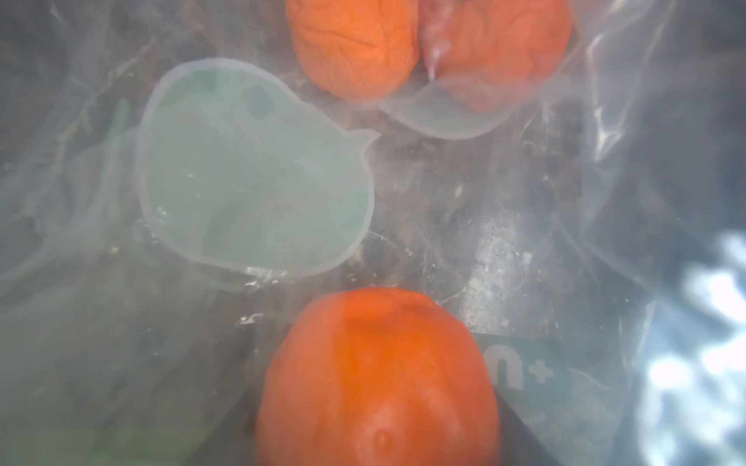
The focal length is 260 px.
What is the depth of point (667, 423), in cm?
16.1
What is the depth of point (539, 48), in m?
0.12
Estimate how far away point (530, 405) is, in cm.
16.1
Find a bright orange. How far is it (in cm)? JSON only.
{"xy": [356, 46], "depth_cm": 11.8}
